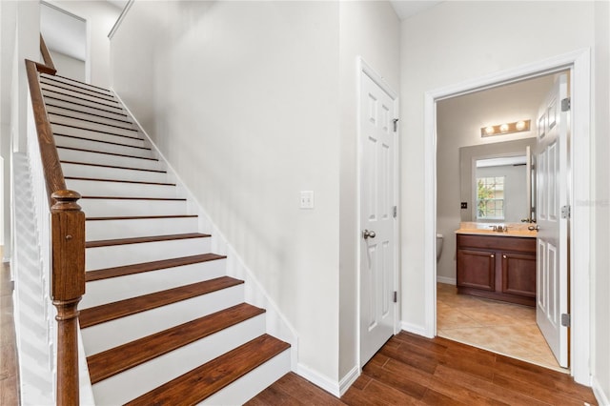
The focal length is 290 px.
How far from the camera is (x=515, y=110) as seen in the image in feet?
11.6

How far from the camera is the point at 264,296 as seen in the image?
6.84 ft

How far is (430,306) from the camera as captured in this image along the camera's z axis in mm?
2387

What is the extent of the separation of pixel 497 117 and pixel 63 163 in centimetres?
479

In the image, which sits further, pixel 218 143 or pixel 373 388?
pixel 218 143

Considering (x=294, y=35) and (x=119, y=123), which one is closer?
(x=294, y=35)

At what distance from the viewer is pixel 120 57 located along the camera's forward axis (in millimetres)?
4477

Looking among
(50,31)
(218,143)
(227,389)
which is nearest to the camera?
(227,389)

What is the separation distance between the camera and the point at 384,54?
2.25 metres

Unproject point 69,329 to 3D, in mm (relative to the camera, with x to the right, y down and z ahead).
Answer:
(-718, 384, 870)

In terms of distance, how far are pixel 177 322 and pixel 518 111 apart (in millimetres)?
4251

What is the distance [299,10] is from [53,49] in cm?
773

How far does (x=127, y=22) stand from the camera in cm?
426

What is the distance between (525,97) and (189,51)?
3875mm

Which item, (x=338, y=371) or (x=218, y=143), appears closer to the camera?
(x=338, y=371)

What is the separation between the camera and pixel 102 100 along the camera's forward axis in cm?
440

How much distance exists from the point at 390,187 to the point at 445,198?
2.10 meters

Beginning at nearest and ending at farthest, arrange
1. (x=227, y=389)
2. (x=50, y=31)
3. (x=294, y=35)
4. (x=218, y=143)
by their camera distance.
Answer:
1. (x=227, y=389)
2. (x=294, y=35)
3. (x=218, y=143)
4. (x=50, y=31)

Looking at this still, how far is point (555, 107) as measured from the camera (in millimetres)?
2068

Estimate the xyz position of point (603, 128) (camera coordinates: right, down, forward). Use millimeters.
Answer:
(1660, -416, 1589)

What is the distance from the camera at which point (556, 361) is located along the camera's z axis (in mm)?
2008

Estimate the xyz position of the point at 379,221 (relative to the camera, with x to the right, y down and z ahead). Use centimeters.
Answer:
(57, 14, 219)

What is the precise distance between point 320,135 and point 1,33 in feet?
13.2
